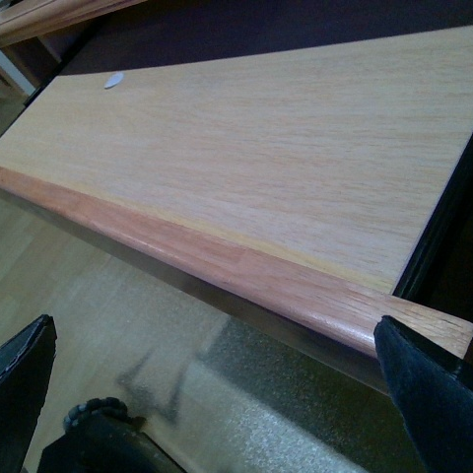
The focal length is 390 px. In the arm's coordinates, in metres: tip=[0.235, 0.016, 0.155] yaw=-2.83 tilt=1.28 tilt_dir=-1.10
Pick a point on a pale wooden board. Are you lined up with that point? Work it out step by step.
Pale wooden board: pixel (278, 127)
Going straight down, the gripper lands at: (279, 403)
Error right in the picture ≈ 0.025 m
Error up in the picture ≈ 0.154 m
Picture right, in the arm's axes = (cos(yaw), sin(yaw)) = (cos(-2.83), sin(-2.83)) = (-0.952, -0.307)
Picture up, in the arm's axes = (-sin(yaw), cos(yaw)) = (0.307, -0.952)
Move = error right × picture right + error up × picture up = 0.025 × (-0.952, -0.307) + 0.154 × (0.307, -0.952) = (0.023, -0.154) m
Goal = tip + move = (0.235, 0.016) + (0.023, -0.154) = (0.258, -0.138) m
Length of the move = √(0.023² + (-0.154)²) = 0.156 m
Lined up (within 0.02 m)? 0.156 ≥ 0.02, so no
